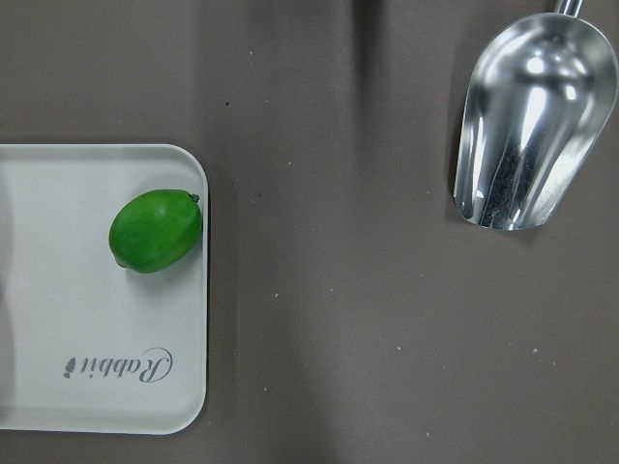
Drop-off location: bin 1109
I'd like the distance from the camera to the spot at pixel (288, 386). Give it in m. Digits only.
0.352
If I'm looking through this camera, how far away is the metal scoop at (527, 116) (m)? Digits only.
0.313
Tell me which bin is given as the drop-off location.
Bin 1109
How distant is the spot at pixel (60, 259) from the metal scoop at (527, 116) (m)? Digits only.
0.369
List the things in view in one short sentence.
A white tray, a green lime-like fruit and a metal scoop are in view.
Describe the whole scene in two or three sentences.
The camera looks down on a dark, greyish-brown surface with small specks on it. On the left, a white tray with rounded corners, partly out of view, holds a green fruit that looks like a lime and has upside-down lettering on it. A shiny metal scoop lies at the upper right, with its handle running out of the top of the picture.
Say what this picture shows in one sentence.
A green lime-like fruit sits on a white tray to the left, with a shiny metal scoop at the upper right of a dark surface.
